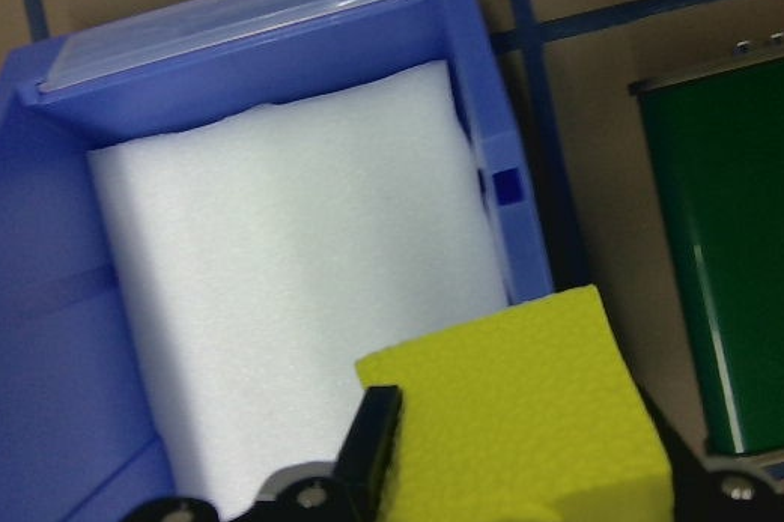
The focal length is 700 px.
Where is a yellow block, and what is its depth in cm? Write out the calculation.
Location: (527, 412)
Endpoints: (401, 435), (644, 408)
Apparent size = sqrt((644 - 401)**2 + (435 - 408)**2) = 244 px
Actual size ~ 4.6 cm
Depth = focal length * actual size / apparent size = 700 * 4.6 / 244 = 13.2 cm
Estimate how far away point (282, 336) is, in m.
0.32
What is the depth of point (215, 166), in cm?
32.0
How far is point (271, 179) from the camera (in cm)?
31.8
